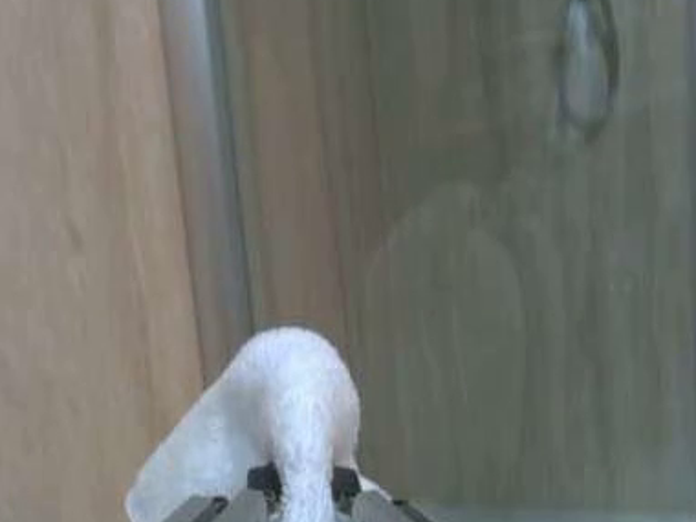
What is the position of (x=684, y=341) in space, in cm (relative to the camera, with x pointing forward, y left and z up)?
(46.6, -24.1, -4.4)

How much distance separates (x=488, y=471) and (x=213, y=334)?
250 mm

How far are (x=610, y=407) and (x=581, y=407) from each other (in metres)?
0.020

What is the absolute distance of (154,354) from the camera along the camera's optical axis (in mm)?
438

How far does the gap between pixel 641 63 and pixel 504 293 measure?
15.8 cm

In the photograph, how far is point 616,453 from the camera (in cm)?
49.2

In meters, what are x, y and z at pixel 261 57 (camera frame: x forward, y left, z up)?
(0.515, 0.076, 0.131)

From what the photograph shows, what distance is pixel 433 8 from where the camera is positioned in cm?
50.5

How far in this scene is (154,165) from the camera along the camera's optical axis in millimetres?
449

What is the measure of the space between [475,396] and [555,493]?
0.085 m

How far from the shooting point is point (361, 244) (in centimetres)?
52.8

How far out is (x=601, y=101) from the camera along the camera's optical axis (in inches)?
18.66

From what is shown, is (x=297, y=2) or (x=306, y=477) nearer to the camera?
(x=306, y=477)

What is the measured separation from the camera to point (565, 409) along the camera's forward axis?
0.502m

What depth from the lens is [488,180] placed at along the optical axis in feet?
1.659

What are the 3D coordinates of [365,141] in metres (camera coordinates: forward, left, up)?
(0.521, -0.013, 0.076)

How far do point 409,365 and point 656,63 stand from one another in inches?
9.83

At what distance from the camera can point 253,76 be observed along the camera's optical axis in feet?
1.691

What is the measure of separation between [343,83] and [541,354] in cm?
23.4

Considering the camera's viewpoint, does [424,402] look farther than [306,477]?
Yes
